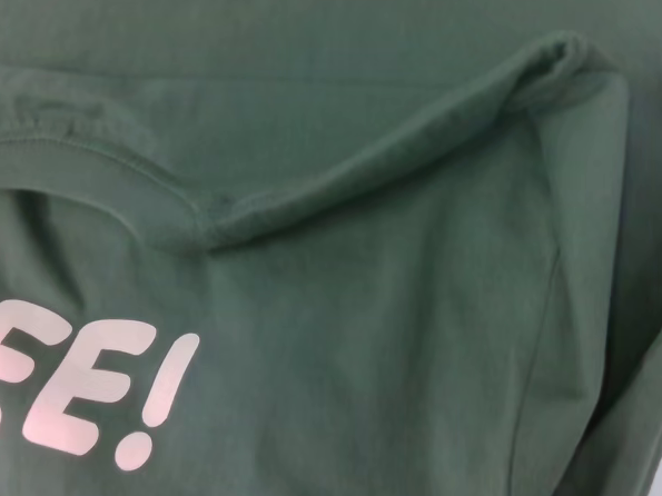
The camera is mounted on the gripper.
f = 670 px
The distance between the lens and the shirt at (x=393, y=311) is nine inches.
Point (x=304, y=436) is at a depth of nine inches.
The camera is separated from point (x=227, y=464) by nine inches.
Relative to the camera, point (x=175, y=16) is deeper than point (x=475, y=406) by four inches.
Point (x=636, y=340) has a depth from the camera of eight inches.
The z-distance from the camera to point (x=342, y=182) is ten inches.
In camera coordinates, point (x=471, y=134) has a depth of ten inches.
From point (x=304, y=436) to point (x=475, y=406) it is two inches.
